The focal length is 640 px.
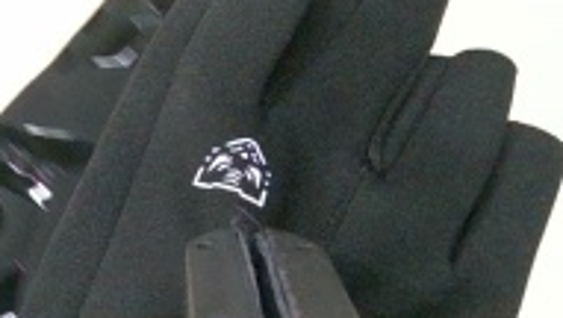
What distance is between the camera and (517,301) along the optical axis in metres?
0.17

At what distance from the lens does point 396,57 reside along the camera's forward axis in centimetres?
18.5

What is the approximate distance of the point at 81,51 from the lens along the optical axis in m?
0.21

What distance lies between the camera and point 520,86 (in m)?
0.21

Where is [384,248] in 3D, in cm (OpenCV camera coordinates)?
(2.5, 2.3, 16.6)

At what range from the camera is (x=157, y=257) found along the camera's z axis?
148 mm

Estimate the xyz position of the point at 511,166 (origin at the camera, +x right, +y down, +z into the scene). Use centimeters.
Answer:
(6.0, 0.3, 18.2)

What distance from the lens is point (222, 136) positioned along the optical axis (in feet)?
0.54

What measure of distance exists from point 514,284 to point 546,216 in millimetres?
22

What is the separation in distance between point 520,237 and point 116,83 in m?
0.12

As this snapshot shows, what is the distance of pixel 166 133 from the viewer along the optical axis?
163mm

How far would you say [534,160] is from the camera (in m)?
0.18

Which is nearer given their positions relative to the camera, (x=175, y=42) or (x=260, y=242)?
(x=260, y=242)

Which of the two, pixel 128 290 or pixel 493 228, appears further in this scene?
pixel 493 228

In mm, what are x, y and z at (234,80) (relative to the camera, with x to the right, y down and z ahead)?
(-13, -20, 169)

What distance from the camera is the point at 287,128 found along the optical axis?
0.17 meters

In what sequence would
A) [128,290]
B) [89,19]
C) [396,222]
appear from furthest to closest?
1. [89,19]
2. [396,222]
3. [128,290]

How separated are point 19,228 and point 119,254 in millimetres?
45

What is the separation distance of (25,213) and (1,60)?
6.8cm

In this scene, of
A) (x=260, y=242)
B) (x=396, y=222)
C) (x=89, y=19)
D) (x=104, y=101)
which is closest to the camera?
(x=260, y=242)

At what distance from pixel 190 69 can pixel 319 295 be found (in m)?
0.10

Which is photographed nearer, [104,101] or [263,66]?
[263,66]

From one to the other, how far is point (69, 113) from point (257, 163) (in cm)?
6.7
